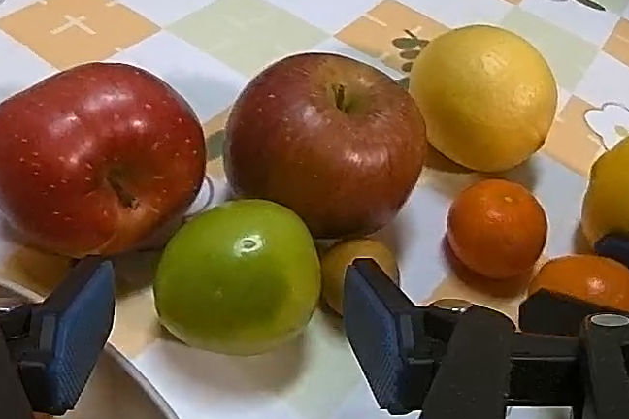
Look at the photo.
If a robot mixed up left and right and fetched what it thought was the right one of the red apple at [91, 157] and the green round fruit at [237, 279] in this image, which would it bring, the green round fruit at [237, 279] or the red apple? the red apple
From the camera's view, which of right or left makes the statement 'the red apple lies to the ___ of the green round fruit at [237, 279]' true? left
